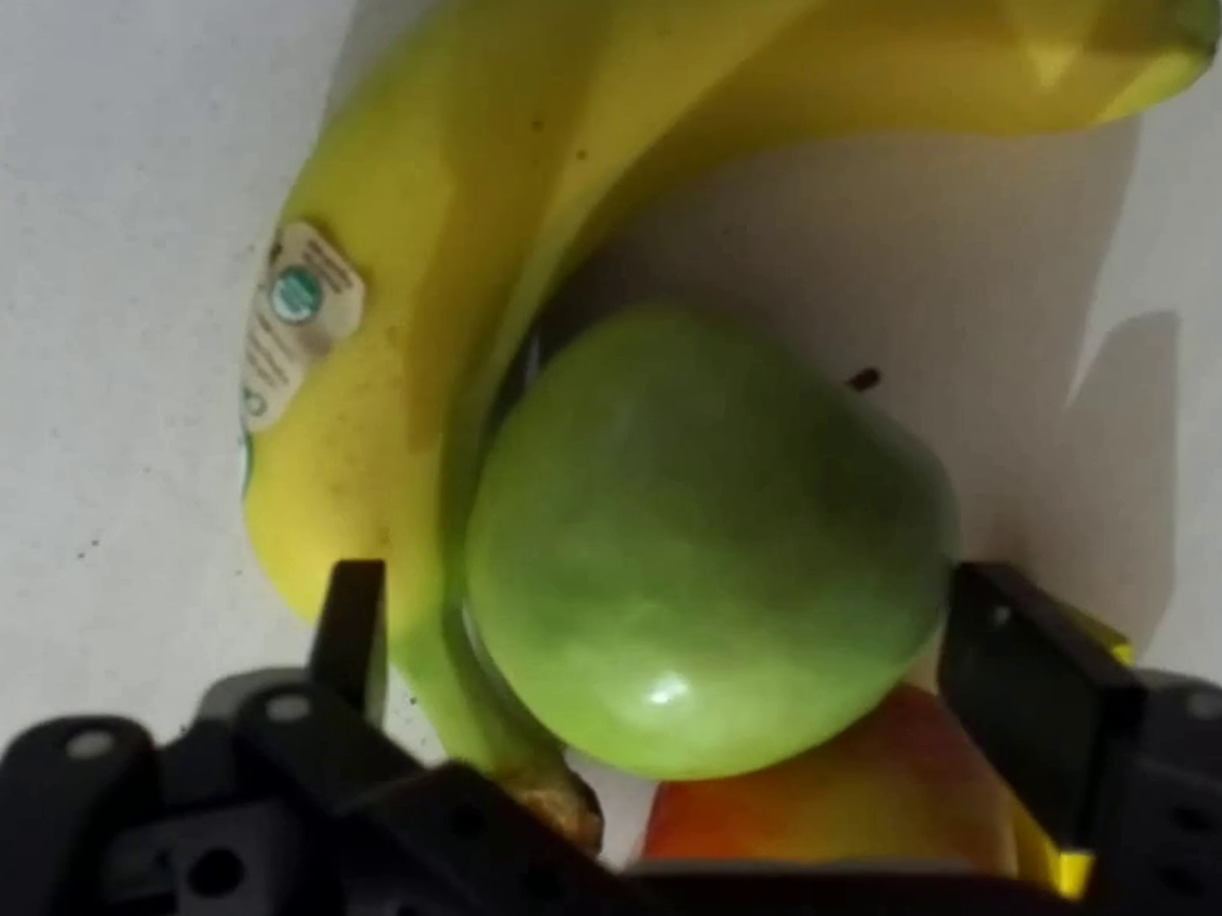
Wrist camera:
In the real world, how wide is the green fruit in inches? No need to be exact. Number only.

3

